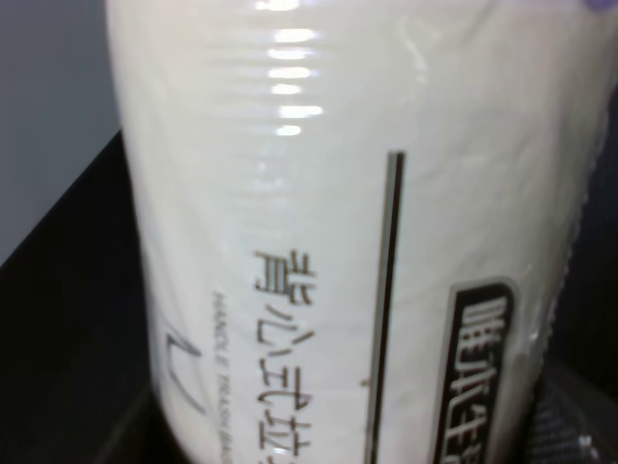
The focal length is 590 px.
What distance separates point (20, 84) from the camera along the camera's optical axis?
1.707 feet

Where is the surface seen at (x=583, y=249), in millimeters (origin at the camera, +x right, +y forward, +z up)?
(187, 403, -14)

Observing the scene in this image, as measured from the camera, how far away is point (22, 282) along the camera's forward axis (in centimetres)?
49.5

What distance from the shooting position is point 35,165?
1.770 ft

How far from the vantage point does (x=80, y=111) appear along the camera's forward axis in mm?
563

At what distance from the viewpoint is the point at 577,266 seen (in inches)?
15.63

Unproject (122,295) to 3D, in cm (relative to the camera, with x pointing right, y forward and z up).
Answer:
(-14.7, 46.7, -5.2)

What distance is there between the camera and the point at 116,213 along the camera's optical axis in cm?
51.7

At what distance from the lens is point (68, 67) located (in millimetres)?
541

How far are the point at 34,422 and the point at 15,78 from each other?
290 millimetres

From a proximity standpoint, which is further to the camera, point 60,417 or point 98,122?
point 98,122

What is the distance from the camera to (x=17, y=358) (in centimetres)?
45.6

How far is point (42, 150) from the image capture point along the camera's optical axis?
54.4 cm

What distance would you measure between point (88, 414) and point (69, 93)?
0.971ft

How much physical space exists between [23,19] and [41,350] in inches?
11.08

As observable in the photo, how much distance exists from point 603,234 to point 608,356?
8.7 centimetres

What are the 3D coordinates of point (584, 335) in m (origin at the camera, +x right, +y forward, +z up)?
(0.173, 0.372, -0.067)

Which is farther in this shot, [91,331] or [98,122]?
[98,122]

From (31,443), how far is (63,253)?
156 millimetres

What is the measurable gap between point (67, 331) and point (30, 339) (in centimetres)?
3.0
